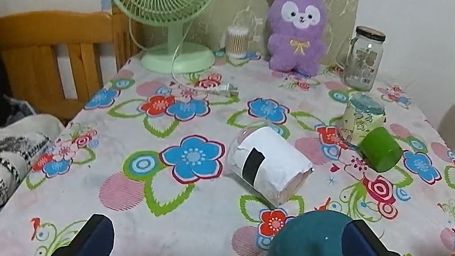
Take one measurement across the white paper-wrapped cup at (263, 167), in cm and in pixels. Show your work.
True span ~ 6.1 cm
Edge pixels: (250, 185), (285, 140)
Span in the image = sqrt((285 - 250)**2 + (185 - 140)**2) = 57 px
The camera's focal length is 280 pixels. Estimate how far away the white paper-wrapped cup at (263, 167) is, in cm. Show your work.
Distance from the camera = focal length * true span / span in the image = 280 * 6.1 / 57 = 30.0 cm
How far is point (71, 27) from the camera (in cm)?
65.5
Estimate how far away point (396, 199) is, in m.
0.320
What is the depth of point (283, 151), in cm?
28.7
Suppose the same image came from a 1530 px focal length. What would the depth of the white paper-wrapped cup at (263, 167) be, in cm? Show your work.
Distance from the camera = focal length * true span / span in the image = 1530 * 6.1 / 57 = 163.7 cm
